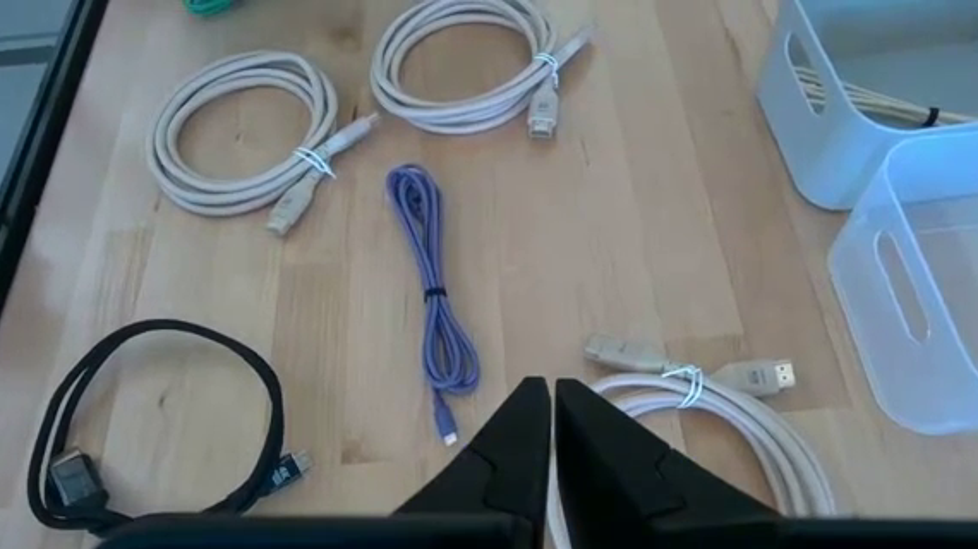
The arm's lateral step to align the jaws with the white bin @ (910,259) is eighteen centimetres to the right.
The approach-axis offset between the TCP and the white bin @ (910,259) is sixteen centimetres.
